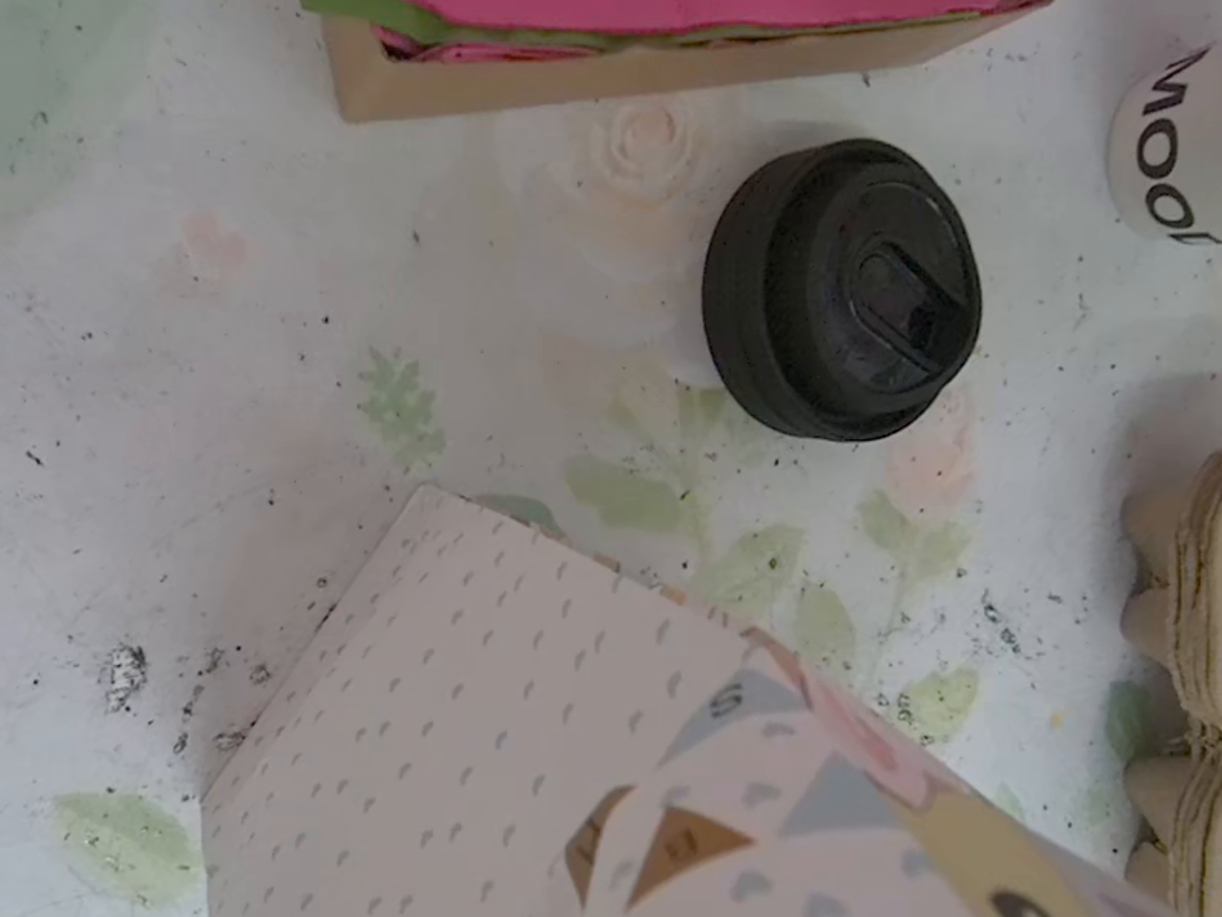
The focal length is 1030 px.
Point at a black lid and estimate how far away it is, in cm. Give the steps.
Location: (845, 288)
Edges: (706, 328), (974, 261)
Size in pixels = sqrt((974 - 706)^2 + (328 - 261)^2) = 276 px
Physical size ≈ 9.0 cm
Depth = focal length * physical size / size in pixels = 1030 * 9.0 / 276 = 33.6 cm
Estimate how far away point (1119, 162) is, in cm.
39.7
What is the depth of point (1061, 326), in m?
0.405
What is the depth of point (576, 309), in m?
0.325
